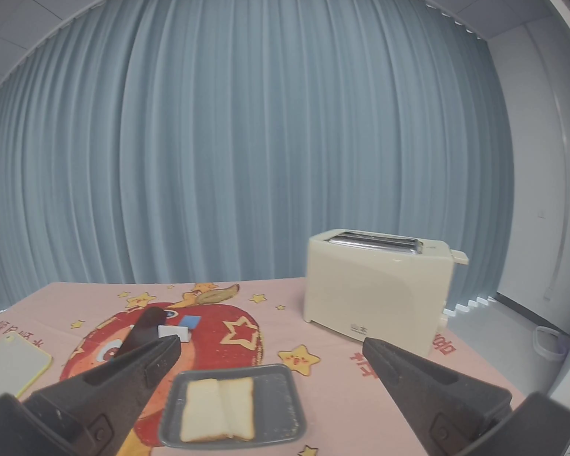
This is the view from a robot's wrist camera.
Q1. Depth reading at pixel <427, 114>?
A1. 102.7 cm

Q2. i need the depth for pixel <308, 316>
A2. 33.2 cm

Q3. How far does the camera sit from pixel <265, 347>?
A3. 27.1 cm

